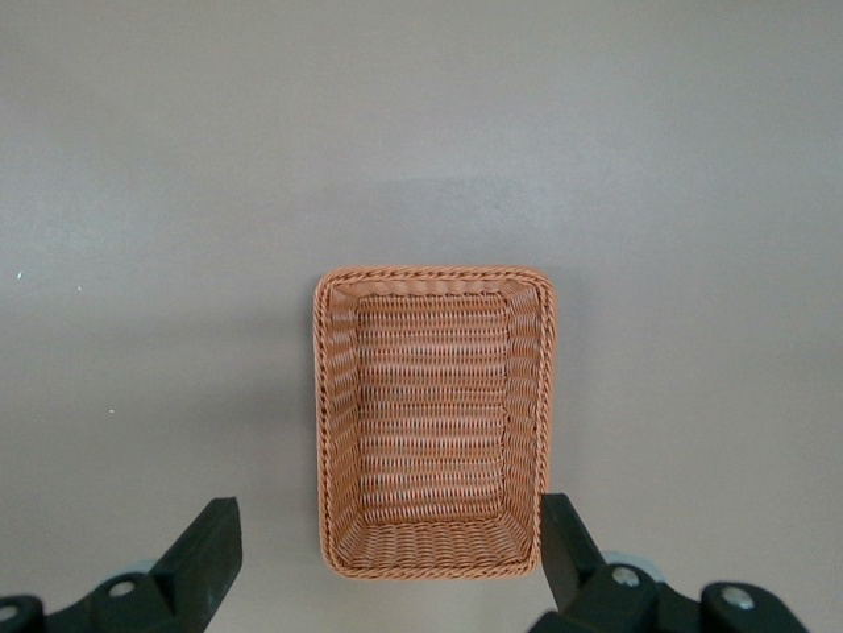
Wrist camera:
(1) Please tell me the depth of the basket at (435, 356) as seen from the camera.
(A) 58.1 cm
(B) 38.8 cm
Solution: (A) 58.1 cm
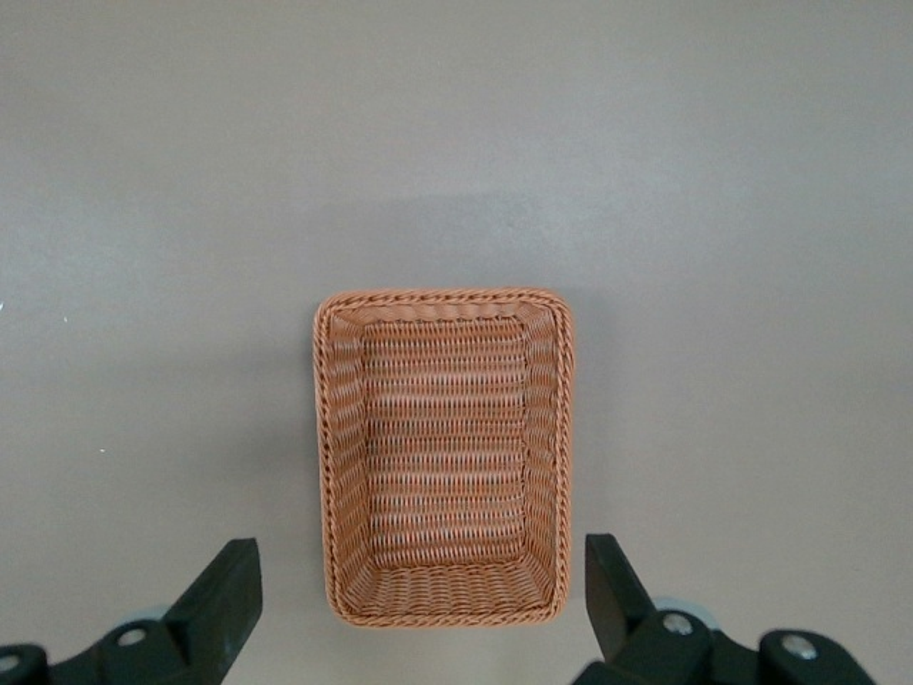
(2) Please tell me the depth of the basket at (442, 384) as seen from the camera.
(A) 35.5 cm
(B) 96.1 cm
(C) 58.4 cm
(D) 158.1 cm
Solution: (C) 58.4 cm
